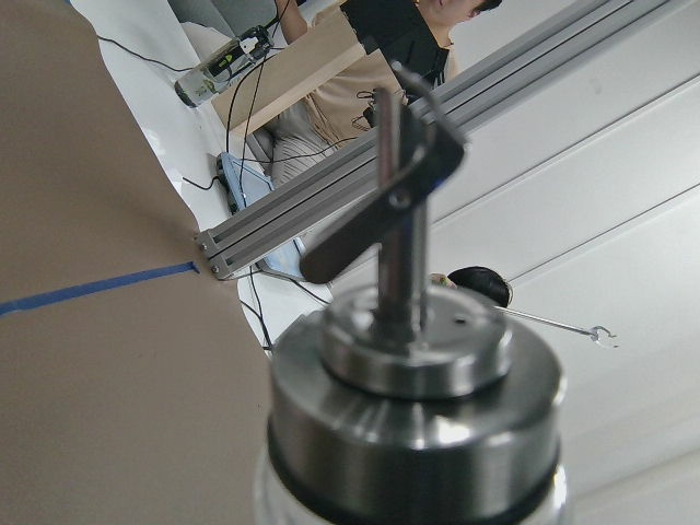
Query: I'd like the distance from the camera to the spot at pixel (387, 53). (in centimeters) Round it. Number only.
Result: 119
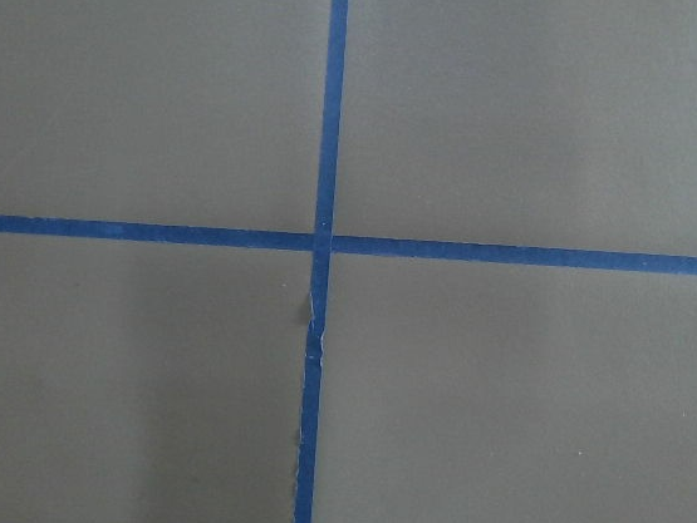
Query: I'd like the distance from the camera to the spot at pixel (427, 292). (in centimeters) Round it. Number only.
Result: 33
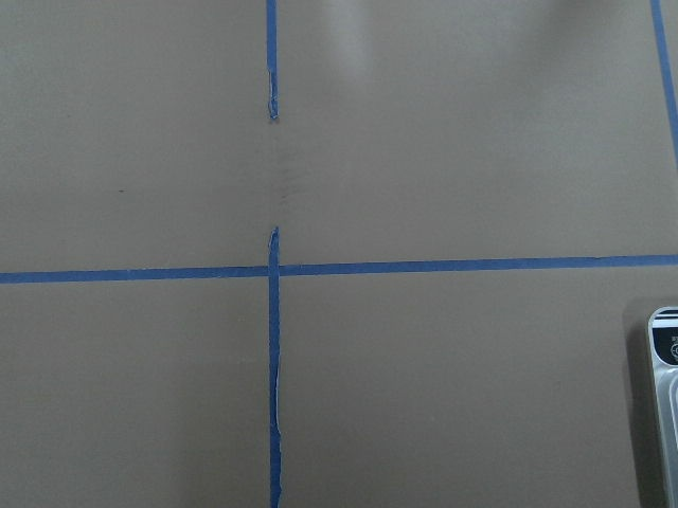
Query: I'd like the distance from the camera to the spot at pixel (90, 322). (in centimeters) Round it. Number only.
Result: 45
